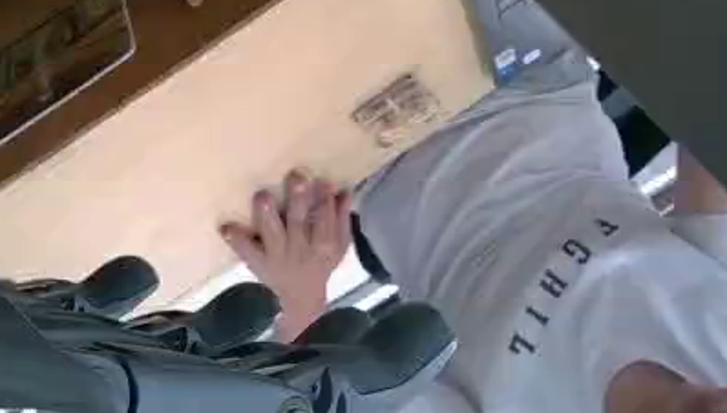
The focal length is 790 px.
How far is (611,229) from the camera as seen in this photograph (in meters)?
0.871

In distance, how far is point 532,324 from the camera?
858mm

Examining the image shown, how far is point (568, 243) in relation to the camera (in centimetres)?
87.1

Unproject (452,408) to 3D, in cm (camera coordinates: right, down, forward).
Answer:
(8.7, 20.9, 87.4)

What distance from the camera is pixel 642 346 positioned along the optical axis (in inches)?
32.47

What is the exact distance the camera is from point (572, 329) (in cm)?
84.5

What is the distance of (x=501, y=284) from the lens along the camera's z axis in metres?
0.889

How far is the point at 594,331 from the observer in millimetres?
838

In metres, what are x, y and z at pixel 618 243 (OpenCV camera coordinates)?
(0.252, 0.035, 0.856)

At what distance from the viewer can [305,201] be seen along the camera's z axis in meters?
0.676

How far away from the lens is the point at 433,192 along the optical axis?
3.154 feet
